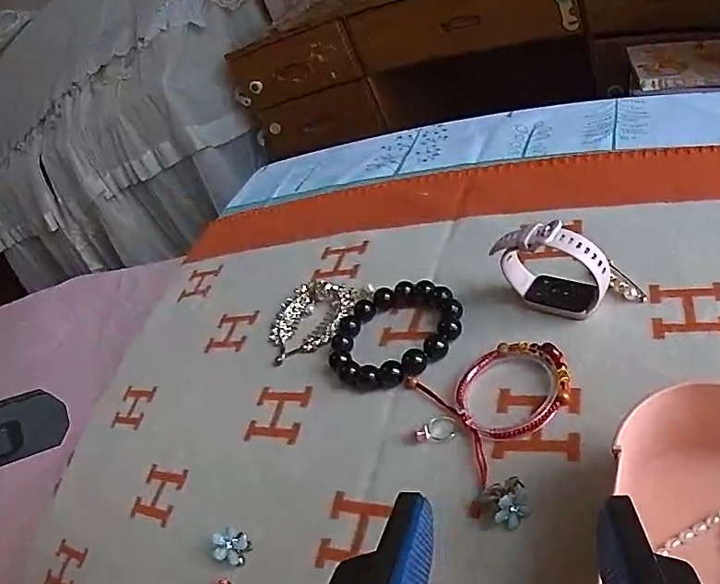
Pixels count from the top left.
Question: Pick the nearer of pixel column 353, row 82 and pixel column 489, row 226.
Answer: pixel column 489, row 226

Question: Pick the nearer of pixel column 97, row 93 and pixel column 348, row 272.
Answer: pixel column 348, row 272

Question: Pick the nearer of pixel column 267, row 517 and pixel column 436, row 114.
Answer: pixel column 267, row 517

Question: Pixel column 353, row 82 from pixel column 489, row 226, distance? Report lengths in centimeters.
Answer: 109.2 cm

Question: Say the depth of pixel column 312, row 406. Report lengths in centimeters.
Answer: 42.0 cm

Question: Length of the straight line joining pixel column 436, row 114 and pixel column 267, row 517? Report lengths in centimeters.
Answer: 134.6 cm

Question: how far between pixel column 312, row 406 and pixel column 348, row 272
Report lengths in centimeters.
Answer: 15.1 cm

